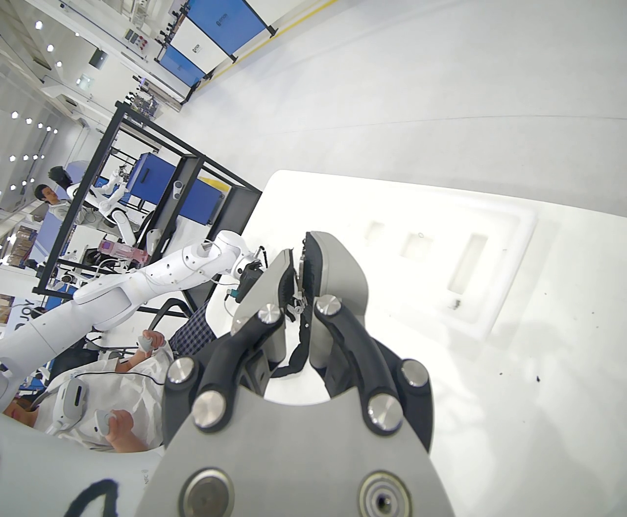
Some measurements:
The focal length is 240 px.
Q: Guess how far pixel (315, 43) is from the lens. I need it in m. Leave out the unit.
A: 2.377
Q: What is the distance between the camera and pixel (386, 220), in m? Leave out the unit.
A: 0.468
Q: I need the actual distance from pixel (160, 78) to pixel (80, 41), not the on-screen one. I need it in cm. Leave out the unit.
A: 168.5
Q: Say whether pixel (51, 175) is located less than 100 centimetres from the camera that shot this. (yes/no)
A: no
